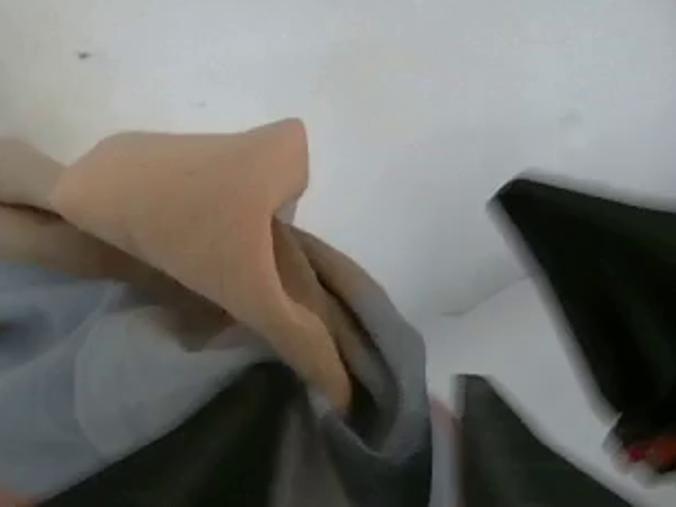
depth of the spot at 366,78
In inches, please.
17.7 inches
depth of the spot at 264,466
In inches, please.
5.4 inches
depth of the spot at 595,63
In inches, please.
21.6 inches
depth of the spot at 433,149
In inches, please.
18.3 inches
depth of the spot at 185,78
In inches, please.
15.9 inches
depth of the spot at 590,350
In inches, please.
10.8 inches
